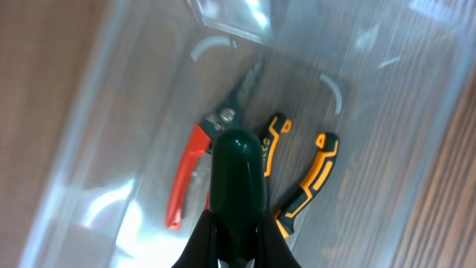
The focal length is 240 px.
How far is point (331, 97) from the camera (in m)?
0.226
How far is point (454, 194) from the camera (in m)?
0.224
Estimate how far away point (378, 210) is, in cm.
22.7
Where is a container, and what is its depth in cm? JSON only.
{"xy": [370, 62], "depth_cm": 22.4}
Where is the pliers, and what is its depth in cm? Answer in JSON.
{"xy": [224, 118], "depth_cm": 22.0}
